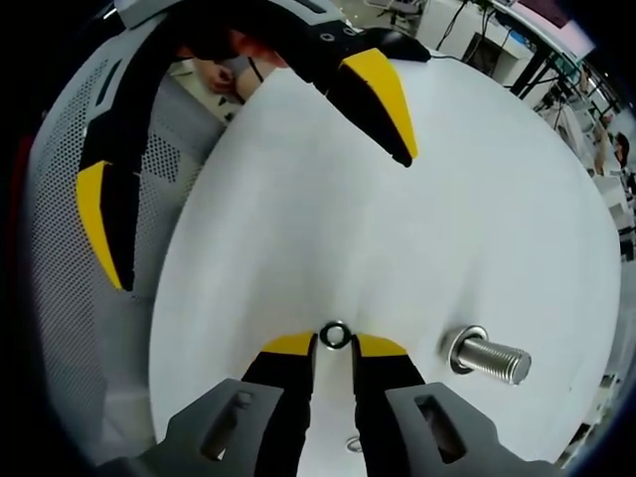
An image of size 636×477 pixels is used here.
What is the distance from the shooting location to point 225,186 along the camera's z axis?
0.146m

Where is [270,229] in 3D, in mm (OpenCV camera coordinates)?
(-37, -9, 138)

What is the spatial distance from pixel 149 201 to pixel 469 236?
281mm

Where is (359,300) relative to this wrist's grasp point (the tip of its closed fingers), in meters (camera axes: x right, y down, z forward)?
(0.017, -0.026, 0.002)

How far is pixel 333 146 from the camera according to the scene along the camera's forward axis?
0.151 m

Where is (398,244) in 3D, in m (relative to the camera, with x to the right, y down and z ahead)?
(0.049, 0.001, 0.134)

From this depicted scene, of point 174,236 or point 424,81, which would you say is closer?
point 174,236

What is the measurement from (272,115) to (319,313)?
167 millimetres

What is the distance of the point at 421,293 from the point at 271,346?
9.8 centimetres

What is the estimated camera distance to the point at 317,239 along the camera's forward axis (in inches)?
5.34

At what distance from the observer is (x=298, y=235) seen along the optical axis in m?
0.137

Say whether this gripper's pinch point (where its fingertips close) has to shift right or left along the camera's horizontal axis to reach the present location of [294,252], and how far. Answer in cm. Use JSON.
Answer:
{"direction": "left", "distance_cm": 2.4}

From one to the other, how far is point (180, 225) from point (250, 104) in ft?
0.431

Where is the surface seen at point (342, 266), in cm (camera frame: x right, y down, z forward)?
(1.1, 1.5, 13.2)

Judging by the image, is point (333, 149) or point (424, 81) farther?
point (424, 81)

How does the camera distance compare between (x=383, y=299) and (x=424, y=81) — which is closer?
(x=383, y=299)

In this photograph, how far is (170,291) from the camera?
0.426ft

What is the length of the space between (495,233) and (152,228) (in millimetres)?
308

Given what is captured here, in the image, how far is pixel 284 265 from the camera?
133mm

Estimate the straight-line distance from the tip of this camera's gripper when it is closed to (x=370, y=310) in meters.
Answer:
0.031

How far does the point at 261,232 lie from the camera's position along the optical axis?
13.8 cm

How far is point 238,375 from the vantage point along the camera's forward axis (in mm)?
117

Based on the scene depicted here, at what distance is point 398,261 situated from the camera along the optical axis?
132 mm

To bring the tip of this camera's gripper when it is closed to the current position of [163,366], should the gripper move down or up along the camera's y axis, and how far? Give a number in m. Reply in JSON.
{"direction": "down", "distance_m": 0.043}

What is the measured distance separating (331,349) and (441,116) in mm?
227
